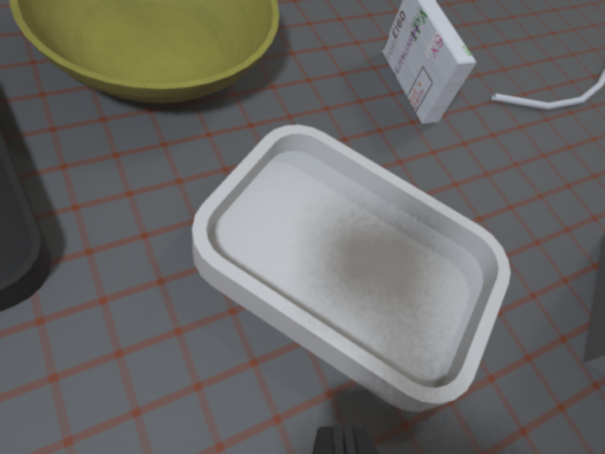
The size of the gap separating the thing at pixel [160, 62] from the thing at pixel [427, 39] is 6.9 centimetres.
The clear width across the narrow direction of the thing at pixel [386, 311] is 7.3 centimetres.
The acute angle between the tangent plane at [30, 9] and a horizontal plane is 63 degrees.
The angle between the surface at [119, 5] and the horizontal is 29 degrees.
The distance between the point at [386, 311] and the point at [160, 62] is 16.2 centimetres.
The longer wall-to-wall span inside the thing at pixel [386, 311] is 10.9 centimetres.
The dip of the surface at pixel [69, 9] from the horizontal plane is 40 degrees.
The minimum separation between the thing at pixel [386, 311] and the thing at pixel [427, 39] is 5.7 centimetres.
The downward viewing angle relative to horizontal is 58 degrees.
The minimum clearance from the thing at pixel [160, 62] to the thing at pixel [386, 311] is 2.8 centimetres.
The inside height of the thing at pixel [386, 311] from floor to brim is 1.2 centimetres.
